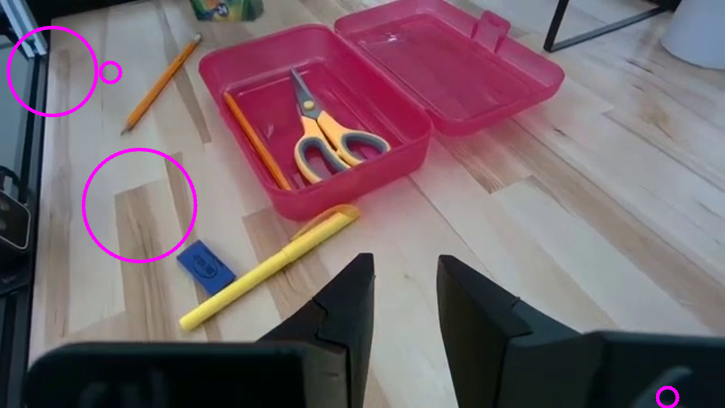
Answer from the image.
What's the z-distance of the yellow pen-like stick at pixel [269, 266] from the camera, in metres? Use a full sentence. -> From where the picture was taken, the yellow pen-like stick at pixel [269, 266] is about 0.242 m away.
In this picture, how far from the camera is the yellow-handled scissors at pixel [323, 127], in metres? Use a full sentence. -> The scene depth at the yellow-handled scissors at pixel [323, 127] is 0.323 m.
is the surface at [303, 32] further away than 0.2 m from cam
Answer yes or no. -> Yes
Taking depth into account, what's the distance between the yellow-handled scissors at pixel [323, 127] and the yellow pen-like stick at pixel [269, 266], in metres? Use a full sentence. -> The direct distance between the yellow-handled scissors at pixel [323, 127] and the yellow pen-like stick at pixel [269, 266] works out to 0.138 m.
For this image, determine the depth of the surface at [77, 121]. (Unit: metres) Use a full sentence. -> By my estimate, the surface at [77, 121] is 0.370 m from the camera.
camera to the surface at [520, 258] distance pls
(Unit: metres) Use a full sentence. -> The estimated depth of the surface at [520, 258] from the camera is 0.249 m.
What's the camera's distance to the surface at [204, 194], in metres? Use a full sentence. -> Along the camera's viewing axis, the surface at [204, 194] is 0.297 m out.
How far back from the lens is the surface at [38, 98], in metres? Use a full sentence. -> In this image, the depth of the surface at [38, 98] is roughly 0.403 m.
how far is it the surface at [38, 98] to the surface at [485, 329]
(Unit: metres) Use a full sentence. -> The estimated distance from the surface at [485, 329] to the surface at [38, 98] is 0.531 m.
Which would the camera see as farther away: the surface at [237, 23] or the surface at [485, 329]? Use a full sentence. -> In terms of distance to the camera, between the surface at [237, 23] and the surface at [485, 329] the larger belongs to the surface at [237, 23].
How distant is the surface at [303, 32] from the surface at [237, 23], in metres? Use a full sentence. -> The real-world distance between the surface at [237, 23] and the surface at [303, 32] is approximately 0.166 m.
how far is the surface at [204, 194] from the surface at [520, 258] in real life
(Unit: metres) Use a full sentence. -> The distance separating the surface at [520, 258] and the surface at [204, 194] is roughly 0.245 m.
